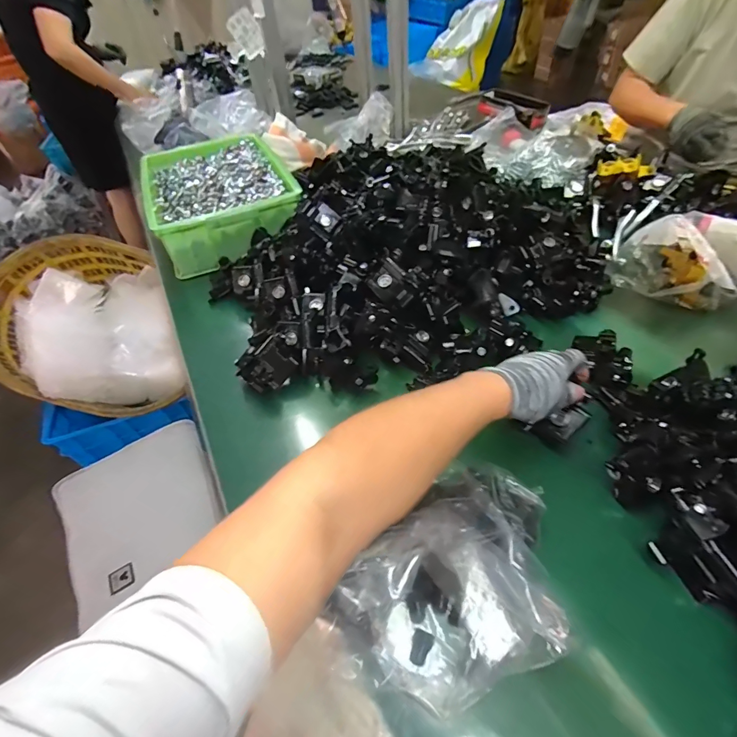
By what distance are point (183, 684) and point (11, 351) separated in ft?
4.297

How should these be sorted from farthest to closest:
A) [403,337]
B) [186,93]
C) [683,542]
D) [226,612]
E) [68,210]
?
[68,210] > [186,93] > [403,337] > [683,542] > [226,612]

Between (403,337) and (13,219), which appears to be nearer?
(403,337)

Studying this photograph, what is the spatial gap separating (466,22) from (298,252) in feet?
7.724

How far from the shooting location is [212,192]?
0.853m

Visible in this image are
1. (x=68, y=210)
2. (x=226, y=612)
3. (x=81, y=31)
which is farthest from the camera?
(x=68, y=210)

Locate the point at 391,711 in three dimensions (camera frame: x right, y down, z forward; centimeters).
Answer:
(1.8, 27.7, 32.1)

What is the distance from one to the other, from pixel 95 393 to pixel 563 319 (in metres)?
1.233

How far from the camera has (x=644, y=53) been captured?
3.313 feet

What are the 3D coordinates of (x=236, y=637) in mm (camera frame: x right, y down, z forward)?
(-65, 133, 197)

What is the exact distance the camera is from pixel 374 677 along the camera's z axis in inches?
13.11

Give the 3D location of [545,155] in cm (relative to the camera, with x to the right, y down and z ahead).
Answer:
(37.7, -45.4, 84.6)

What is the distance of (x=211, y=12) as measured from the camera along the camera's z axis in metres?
1.730

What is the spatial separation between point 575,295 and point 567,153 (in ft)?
1.481

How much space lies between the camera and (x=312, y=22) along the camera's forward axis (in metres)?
1.885

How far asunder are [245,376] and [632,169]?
82.0cm

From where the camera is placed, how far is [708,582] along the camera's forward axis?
13.89 inches

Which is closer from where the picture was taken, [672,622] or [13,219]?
[672,622]

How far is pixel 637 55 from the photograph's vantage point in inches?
40.10

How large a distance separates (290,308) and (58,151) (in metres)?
1.977

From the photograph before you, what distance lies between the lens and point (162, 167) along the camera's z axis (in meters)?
0.935

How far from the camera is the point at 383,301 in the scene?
22.69 inches

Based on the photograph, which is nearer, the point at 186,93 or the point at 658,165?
the point at 658,165
